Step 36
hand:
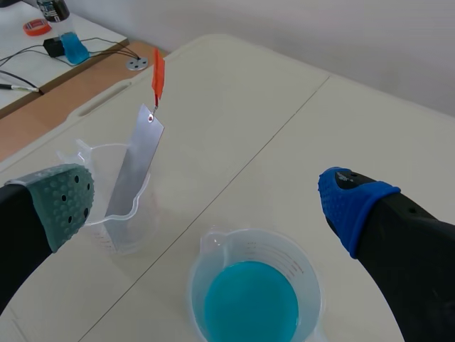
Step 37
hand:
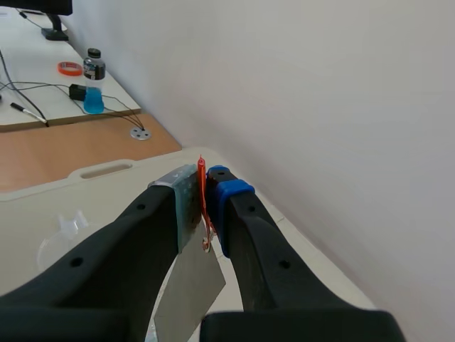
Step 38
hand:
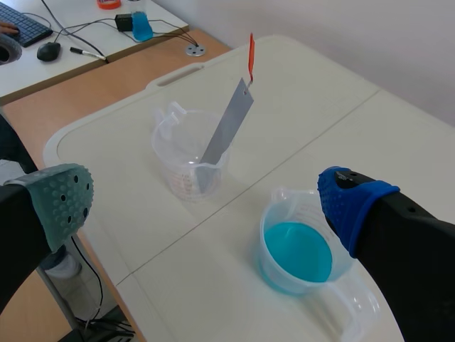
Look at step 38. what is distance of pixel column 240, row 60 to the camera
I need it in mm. Roughly 566 millimeters.
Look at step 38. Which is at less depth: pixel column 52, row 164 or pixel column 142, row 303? Pixel column 142, row 303 sits closer.
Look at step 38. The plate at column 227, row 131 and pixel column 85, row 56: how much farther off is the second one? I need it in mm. About 593 millimeters further away.
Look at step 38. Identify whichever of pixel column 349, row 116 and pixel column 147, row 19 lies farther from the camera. The more distant is pixel column 147, row 19.
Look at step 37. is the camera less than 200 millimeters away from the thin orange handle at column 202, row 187 Yes
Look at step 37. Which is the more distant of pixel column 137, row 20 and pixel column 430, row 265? It would be pixel column 137, row 20.
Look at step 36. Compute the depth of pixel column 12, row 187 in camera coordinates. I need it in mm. It's 77 millimeters away.
